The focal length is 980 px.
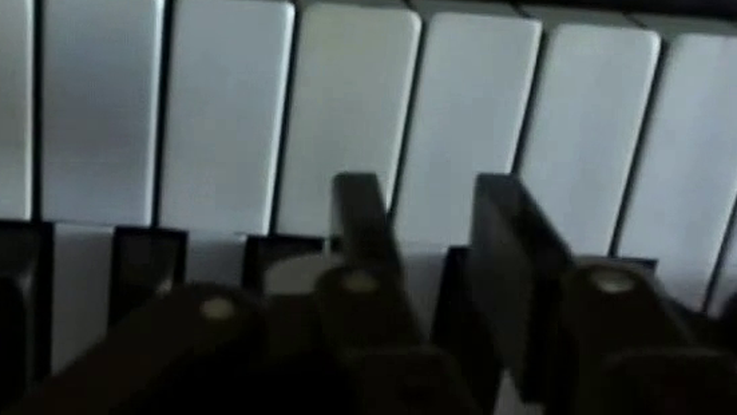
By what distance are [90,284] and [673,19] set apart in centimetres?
12.7

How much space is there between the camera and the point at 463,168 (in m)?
0.19

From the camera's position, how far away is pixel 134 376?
0.11 m

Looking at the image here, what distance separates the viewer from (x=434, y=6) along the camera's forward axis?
0.19 meters

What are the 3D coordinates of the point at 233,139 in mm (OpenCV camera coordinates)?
(-26, -13, 183)

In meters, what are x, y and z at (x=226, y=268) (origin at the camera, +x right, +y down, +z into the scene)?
(-0.028, 0.012, 0.195)

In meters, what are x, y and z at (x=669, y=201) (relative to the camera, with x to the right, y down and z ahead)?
(0.059, -0.002, 0.204)

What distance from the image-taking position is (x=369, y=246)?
142 millimetres

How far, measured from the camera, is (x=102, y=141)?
0.18 m

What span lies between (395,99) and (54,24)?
6.4cm

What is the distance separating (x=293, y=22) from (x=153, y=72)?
2.7cm

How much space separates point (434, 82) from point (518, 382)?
61mm

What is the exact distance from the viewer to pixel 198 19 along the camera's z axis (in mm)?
172

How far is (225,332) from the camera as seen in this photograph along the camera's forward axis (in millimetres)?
115

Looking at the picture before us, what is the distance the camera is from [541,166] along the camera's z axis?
196 mm

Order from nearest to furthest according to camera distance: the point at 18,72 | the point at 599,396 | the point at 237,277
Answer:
the point at 599,396 < the point at 18,72 < the point at 237,277

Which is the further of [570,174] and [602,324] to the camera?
[570,174]

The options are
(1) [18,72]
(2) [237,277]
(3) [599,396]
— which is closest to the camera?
(3) [599,396]

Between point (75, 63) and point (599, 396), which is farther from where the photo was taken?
point (75, 63)

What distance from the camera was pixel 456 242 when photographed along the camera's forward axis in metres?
0.20

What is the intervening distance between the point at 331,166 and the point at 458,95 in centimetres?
2.7

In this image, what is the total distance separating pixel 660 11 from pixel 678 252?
49mm

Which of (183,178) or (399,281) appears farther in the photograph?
(183,178)
